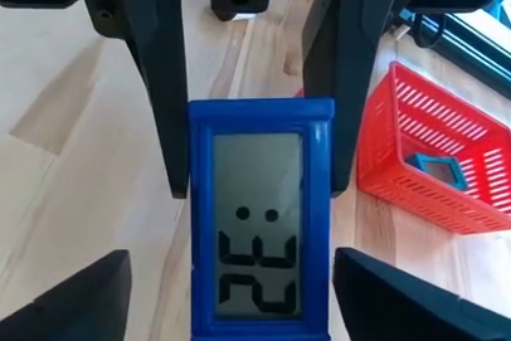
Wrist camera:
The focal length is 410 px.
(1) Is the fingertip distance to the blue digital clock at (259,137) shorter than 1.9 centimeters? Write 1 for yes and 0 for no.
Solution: 0
